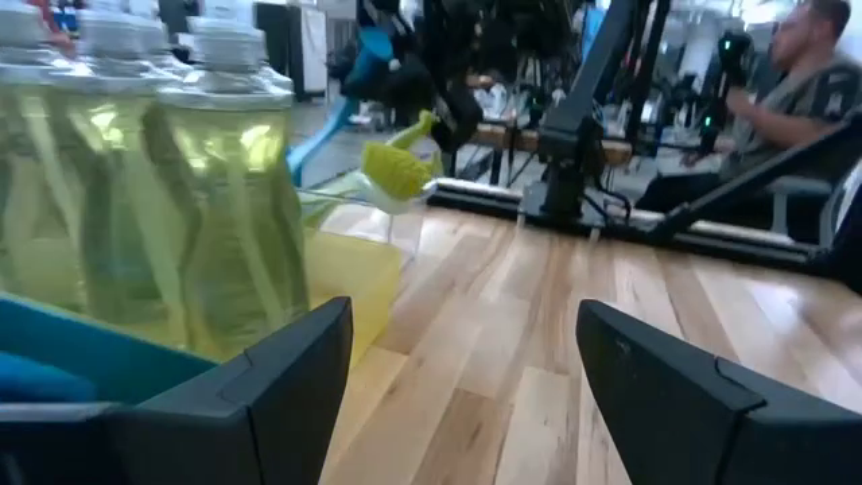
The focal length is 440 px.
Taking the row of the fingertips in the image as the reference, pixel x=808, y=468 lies below it.
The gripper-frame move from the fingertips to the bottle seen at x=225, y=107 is 11 cm to the left, 5 cm up and 12 cm forward.
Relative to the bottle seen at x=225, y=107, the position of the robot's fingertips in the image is lower.
